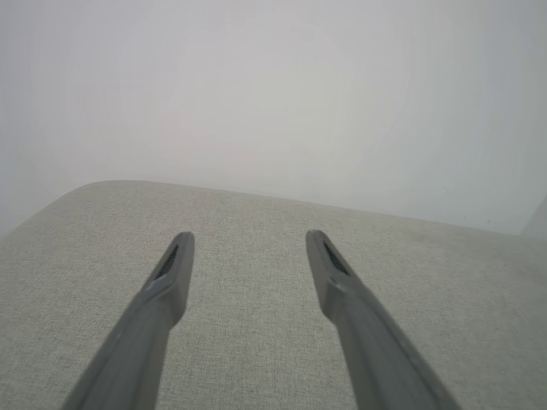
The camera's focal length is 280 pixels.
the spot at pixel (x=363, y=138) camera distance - 630 mm
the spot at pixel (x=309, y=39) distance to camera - 517 mm
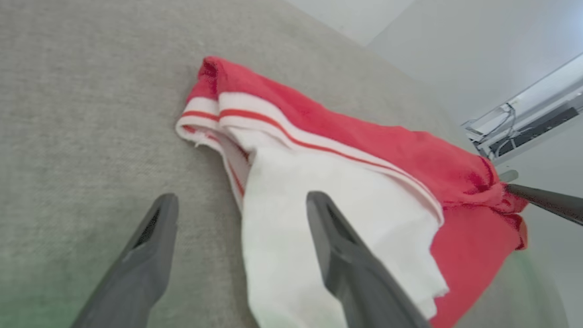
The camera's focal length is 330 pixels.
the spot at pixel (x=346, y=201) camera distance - 173 mm
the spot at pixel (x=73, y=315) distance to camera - 91 mm
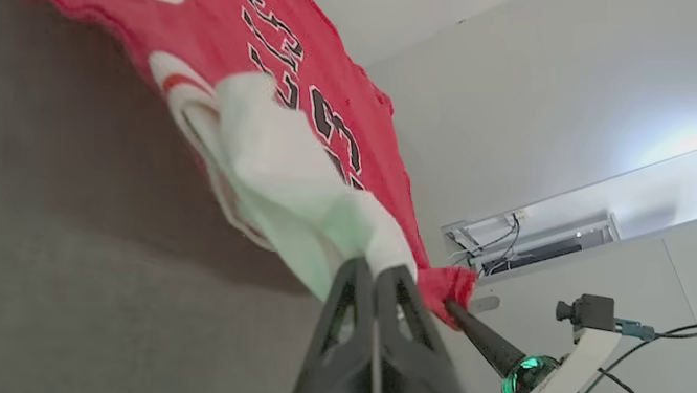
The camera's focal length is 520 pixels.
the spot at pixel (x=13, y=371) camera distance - 144 mm
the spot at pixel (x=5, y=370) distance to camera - 143 mm
